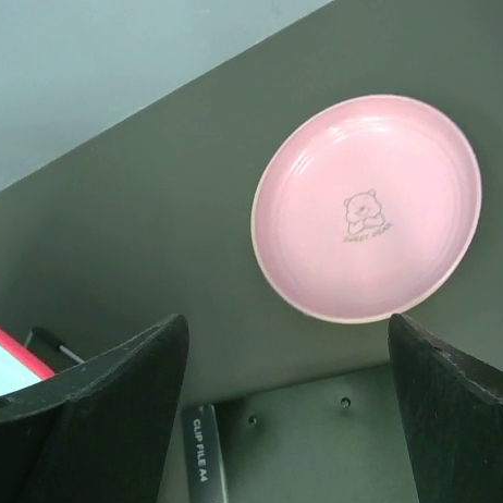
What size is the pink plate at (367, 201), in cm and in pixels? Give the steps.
True size ≈ 19.6 cm
Opposite edges: (281, 295), (452, 123)
Size in pixels = √((452 - 281)² + (295 - 123)²) = 243 px
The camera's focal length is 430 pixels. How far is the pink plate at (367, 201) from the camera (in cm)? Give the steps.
Distance = focal length × true size / size in pixels = 430 × 19.6 / 243 = 34.7 cm
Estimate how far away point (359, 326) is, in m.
0.367
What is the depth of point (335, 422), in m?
0.350
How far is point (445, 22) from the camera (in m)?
0.398
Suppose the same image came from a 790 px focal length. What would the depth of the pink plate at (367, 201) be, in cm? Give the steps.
Distance = focal length × true size / size in pixels = 790 × 19.6 / 243 = 63.7 cm
